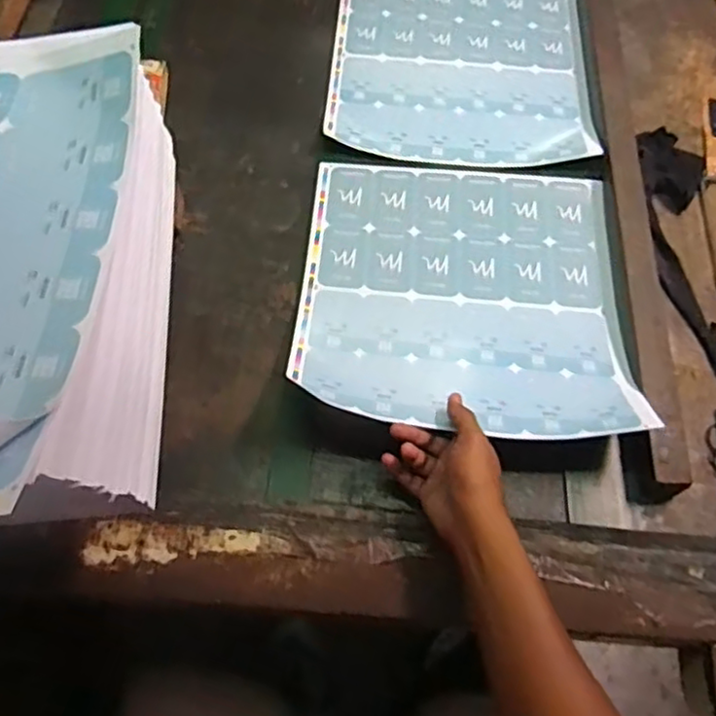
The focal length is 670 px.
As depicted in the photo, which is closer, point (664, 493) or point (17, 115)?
point (17, 115)

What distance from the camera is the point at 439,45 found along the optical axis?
98.3 centimetres

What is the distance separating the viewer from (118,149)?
0.468m

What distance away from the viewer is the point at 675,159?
0.868m

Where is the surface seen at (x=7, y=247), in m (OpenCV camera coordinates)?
(-0.224, -0.070, 0.434)

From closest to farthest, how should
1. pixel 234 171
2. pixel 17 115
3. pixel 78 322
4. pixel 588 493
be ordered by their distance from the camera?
pixel 78 322 → pixel 17 115 → pixel 588 493 → pixel 234 171

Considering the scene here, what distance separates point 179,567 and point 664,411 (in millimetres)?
492

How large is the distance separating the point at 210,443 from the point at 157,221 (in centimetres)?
22.8

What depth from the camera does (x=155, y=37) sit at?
0.999 meters

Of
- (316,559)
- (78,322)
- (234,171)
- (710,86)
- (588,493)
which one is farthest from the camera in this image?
(710,86)

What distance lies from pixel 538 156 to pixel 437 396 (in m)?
0.401

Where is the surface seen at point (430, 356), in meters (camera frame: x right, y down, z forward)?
(0.076, -0.001, 0.709)

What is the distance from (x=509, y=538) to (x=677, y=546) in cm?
20.2

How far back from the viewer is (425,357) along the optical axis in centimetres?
70.7

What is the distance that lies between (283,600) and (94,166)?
388mm

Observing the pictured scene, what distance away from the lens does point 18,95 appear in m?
0.496

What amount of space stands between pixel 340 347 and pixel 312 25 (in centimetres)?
56.6

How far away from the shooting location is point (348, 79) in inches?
36.79

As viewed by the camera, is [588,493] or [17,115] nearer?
[17,115]

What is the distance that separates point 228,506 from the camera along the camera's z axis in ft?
2.100

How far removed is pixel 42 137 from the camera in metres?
0.477

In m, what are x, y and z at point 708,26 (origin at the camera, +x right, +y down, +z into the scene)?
(0.537, -0.506, 1.035)
